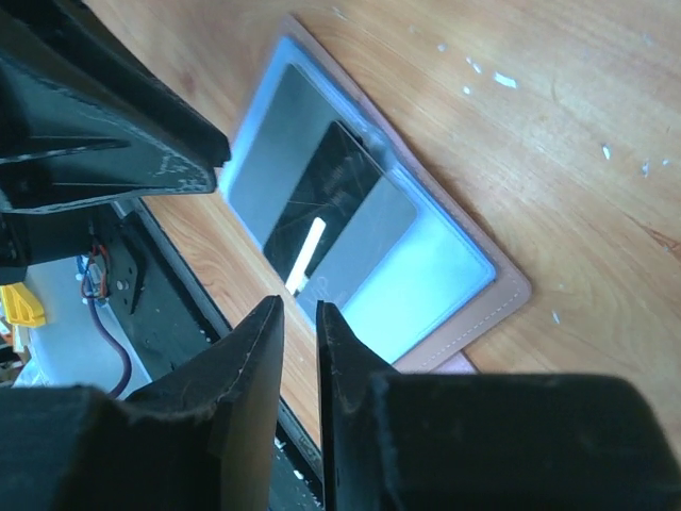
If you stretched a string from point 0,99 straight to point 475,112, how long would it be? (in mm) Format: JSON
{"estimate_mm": 168}
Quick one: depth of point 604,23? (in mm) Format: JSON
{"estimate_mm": 127}
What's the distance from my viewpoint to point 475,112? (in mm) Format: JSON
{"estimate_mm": 157}
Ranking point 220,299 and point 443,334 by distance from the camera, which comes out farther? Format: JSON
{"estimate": "point 220,299"}
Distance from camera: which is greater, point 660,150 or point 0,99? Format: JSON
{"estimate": "point 0,99"}
